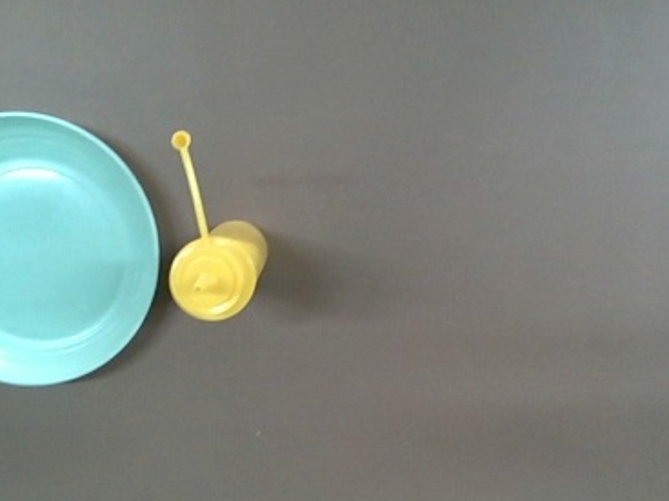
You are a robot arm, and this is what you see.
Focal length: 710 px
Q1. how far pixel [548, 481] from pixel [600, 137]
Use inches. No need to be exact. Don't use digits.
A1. Eleven inches.

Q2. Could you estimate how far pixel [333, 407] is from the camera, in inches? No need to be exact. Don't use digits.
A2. Twenty-one inches.

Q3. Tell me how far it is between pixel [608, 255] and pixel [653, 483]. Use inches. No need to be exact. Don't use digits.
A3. Seven inches.

